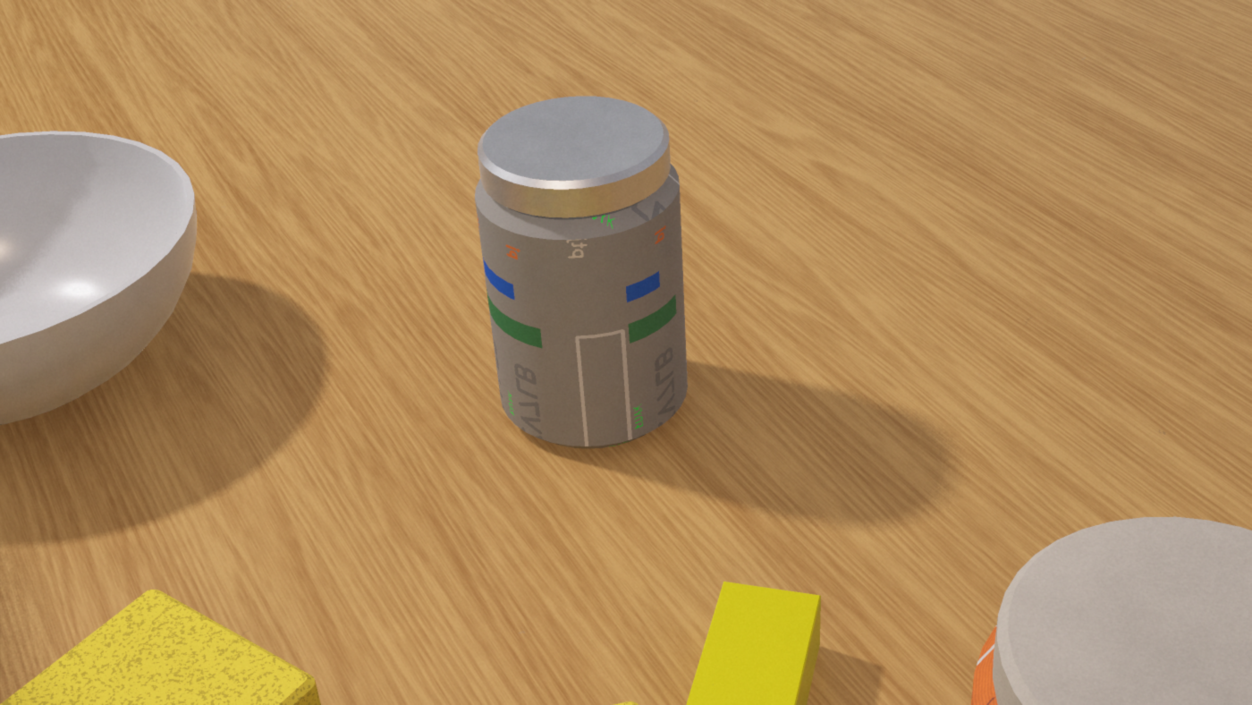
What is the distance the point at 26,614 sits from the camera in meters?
0.53

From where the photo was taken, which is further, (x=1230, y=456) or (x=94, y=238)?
(x=94, y=238)

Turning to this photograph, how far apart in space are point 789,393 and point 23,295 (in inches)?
13.50

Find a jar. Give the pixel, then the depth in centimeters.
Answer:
(583,269), 53.0 centimeters

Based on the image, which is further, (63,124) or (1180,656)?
(63,124)

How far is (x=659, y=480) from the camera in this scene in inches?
22.28

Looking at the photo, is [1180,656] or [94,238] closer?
[1180,656]

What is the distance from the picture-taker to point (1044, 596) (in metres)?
0.32

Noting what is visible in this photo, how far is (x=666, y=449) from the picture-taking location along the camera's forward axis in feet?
1.91

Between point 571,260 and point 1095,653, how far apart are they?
267mm

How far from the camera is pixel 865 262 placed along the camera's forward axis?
67.9cm

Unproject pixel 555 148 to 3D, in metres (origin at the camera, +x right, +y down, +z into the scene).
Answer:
(-0.024, -0.071, 0.535)

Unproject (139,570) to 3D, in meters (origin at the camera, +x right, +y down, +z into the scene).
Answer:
(-0.171, 0.077, 0.542)

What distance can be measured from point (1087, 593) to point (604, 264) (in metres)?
0.25

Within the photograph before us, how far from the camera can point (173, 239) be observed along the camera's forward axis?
1.973 feet

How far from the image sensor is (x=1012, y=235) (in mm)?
690

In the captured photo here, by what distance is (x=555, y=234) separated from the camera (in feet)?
1.72
